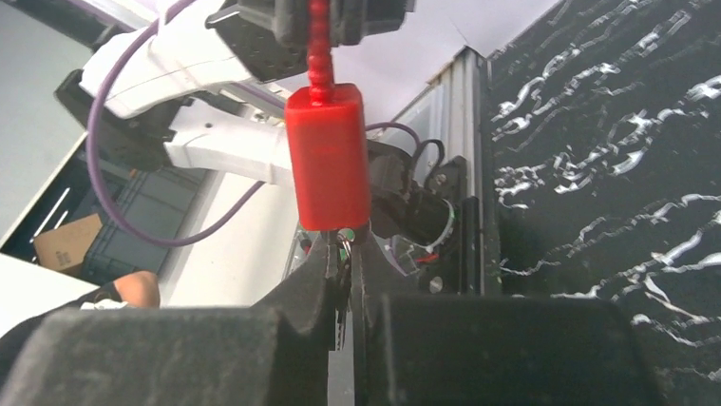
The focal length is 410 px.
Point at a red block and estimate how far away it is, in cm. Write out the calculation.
Location: (323, 125)
Edges: (323, 104), (334, 229)
Size in pixels = √((334 - 323)² + (229 - 104)²) = 125 px
True size ≈ 3.0 cm
Distance = focal length × true size / size in pixels = 410 × 3.0 / 125 = 9.8 cm
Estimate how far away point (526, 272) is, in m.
0.370
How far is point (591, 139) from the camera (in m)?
0.375
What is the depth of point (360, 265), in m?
0.103
